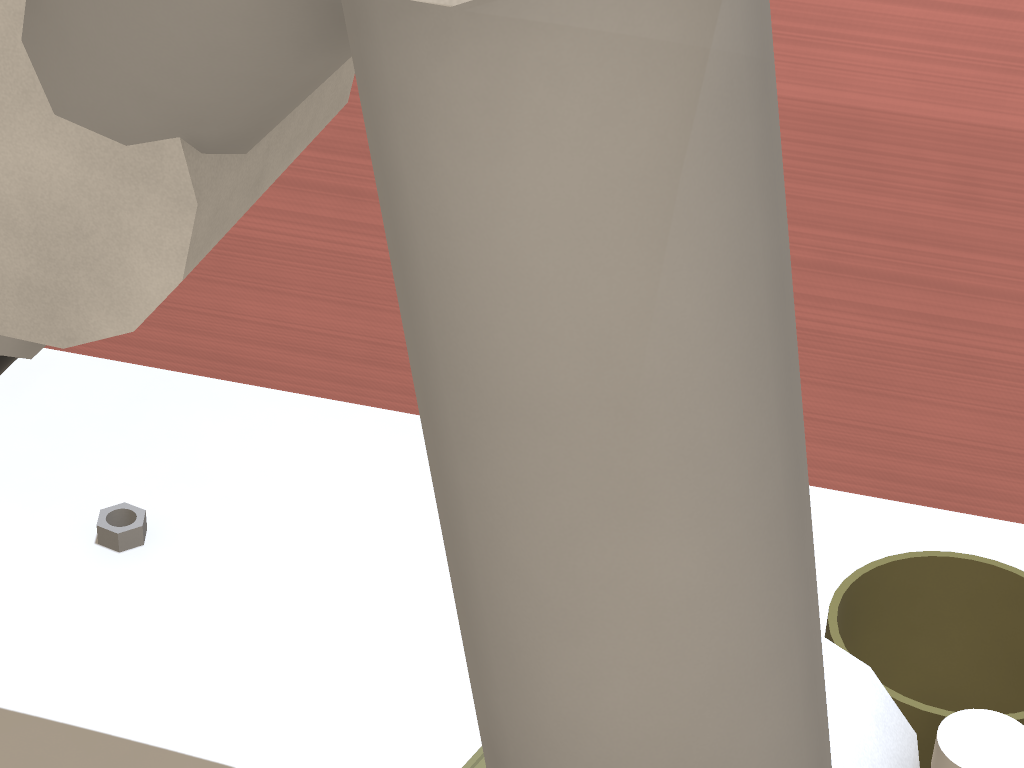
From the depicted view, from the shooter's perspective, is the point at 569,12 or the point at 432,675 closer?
the point at 569,12

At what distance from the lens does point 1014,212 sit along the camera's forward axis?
97.8 cm

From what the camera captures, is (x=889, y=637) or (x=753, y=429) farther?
(x=889, y=637)

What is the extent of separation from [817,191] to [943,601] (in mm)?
319

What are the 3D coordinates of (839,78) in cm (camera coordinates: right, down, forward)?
(15.4, -14.4, 96.5)

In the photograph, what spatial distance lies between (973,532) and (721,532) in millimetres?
517

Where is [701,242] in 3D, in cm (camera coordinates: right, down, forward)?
(3.5, -2.6, 37.5)

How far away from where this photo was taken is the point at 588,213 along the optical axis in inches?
14.35

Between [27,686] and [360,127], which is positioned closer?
[27,686]

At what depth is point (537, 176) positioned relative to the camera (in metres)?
0.36

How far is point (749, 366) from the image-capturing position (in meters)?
0.39

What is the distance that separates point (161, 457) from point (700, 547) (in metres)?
0.55

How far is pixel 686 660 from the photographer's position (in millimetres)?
416

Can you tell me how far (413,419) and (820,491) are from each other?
0.625ft

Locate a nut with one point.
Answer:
(121, 527)

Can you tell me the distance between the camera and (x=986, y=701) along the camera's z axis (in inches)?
29.33

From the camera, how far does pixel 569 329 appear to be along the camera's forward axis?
0.38m

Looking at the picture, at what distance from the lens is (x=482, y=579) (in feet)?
1.38
